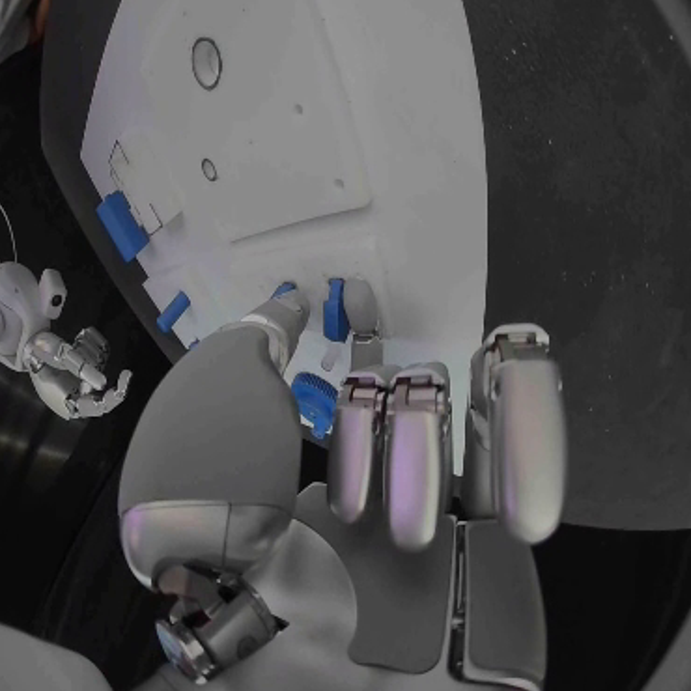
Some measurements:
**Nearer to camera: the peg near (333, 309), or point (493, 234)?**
point (493, 234)

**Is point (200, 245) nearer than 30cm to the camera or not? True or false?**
true

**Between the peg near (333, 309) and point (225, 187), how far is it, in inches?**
3.3in

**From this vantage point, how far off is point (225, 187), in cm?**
12.5cm

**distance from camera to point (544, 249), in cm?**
9.1cm

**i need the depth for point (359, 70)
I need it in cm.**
7.4cm

